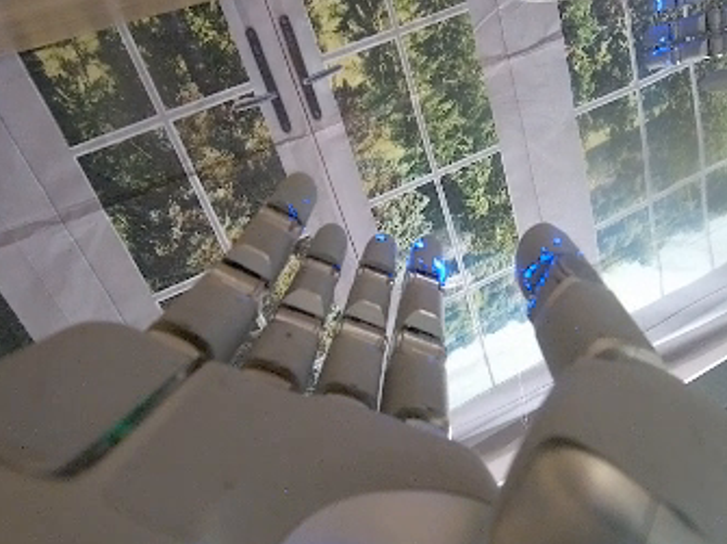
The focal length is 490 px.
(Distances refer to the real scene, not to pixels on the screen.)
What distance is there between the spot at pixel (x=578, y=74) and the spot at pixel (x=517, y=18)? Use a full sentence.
In the real scene, the spot at pixel (x=578, y=74) and the spot at pixel (x=517, y=18) are separated by 0.137 metres, point to point.
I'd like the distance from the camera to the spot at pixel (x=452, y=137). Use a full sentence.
The spot at pixel (x=452, y=137) lies at roughly 0.737 metres from the camera.
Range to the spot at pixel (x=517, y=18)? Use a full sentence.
The z-distance from the camera to the spot at pixel (x=517, y=18) is 0.715 metres.
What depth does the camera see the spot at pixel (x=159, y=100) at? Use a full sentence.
The spot at pixel (x=159, y=100) appears at a camera distance of 0.628 metres.
